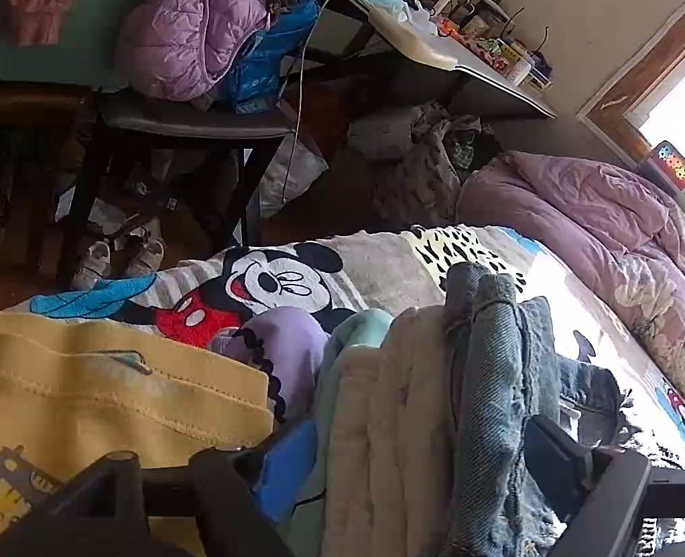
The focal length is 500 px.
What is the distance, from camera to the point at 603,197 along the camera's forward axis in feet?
4.213

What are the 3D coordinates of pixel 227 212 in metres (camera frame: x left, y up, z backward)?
(0.285, 0.162, -1.204)

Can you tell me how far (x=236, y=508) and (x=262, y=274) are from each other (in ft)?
1.443

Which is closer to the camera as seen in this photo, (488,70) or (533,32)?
(488,70)

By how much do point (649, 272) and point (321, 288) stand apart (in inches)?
40.27

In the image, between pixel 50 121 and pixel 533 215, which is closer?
pixel 50 121

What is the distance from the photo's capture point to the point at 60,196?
3.050ft

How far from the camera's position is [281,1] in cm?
76.7

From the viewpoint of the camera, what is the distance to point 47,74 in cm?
61.1

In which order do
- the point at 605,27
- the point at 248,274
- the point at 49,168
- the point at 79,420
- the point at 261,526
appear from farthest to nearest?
the point at 605,27
the point at 49,168
the point at 248,274
the point at 79,420
the point at 261,526

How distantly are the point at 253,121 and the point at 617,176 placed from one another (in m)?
1.042

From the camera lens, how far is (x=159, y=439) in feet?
0.417

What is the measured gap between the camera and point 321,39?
1.321 metres

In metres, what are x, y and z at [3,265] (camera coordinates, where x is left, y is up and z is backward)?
(0.731, 0.039, -0.889)

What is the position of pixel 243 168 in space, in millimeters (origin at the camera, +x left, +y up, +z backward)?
(245, 266, -1186)

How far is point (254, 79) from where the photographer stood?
0.909m

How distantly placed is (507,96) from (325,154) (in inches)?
24.53

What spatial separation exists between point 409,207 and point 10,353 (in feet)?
4.619

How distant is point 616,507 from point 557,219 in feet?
4.242

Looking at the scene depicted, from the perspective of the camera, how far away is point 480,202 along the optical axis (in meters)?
1.328

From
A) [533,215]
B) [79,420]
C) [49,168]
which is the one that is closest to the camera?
[79,420]

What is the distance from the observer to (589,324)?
0.955m

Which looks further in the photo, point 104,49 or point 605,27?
point 605,27
